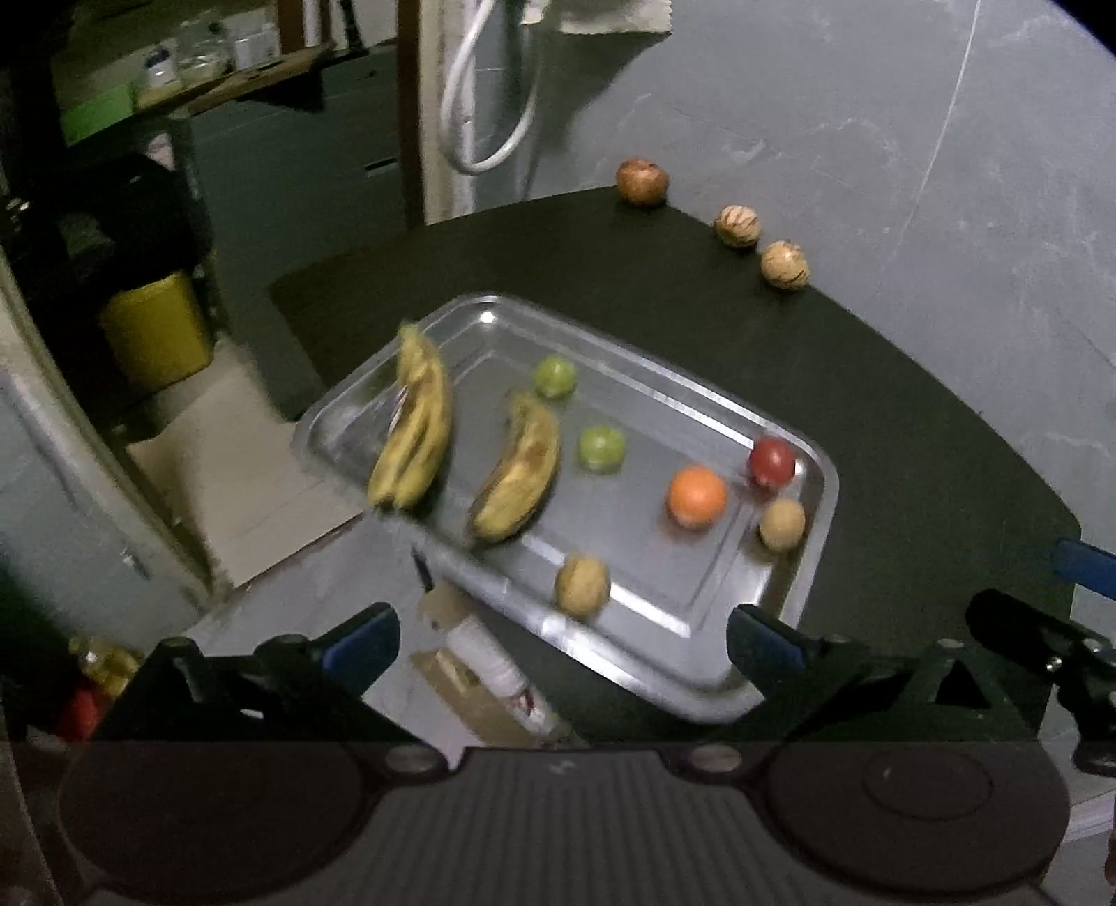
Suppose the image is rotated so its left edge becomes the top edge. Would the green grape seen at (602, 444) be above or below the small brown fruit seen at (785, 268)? Above
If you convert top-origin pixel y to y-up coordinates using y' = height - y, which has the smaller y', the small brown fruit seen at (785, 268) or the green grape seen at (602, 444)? The green grape
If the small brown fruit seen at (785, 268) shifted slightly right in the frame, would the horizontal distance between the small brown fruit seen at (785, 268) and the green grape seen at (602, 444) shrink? No
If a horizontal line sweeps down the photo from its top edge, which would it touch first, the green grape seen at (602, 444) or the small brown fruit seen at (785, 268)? The small brown fruit
